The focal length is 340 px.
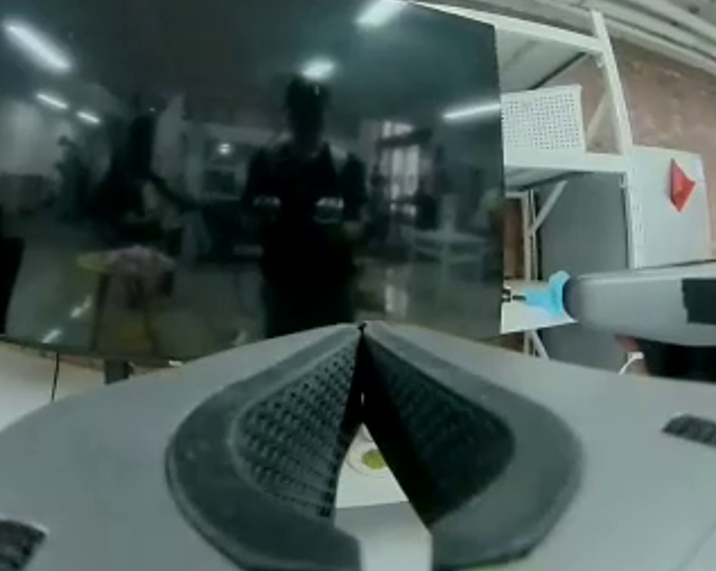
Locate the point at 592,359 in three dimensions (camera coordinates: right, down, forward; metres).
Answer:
(0.869, 0.331, 1.197)

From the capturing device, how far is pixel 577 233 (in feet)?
3.908

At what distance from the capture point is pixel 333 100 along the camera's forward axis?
0.512 meters

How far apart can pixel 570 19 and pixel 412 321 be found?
6.815 feet

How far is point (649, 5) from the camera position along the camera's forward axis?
1206mm

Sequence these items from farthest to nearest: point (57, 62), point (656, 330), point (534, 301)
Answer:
point (534, 301) → point (57, 62) → point (656, 330)

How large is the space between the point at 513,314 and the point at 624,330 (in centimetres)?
76.0

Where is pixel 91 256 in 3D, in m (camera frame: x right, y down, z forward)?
(-0.415, -0.019, 0.466)

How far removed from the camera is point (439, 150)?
0.583 m

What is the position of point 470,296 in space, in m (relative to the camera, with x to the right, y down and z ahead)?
(0.215, 0.028, 0.656)

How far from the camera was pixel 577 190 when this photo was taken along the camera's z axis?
114.2 centimetres

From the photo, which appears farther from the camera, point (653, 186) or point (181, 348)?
point (653, 186)

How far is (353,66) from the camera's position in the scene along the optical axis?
50.9 centimetres

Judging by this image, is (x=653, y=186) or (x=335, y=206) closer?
(x=335, y=206)

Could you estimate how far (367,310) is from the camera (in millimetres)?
602

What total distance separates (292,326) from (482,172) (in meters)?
0.450

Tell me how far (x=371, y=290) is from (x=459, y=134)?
1.107 ft

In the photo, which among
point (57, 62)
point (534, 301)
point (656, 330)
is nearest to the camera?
point (656, 330)

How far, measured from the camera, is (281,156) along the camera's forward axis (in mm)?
511

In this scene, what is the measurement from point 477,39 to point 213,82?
0.547 m

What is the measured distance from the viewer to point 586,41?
2.612 feet

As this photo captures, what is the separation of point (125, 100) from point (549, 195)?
1.460 metres

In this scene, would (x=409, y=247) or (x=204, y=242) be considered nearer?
(x=204, y=242)
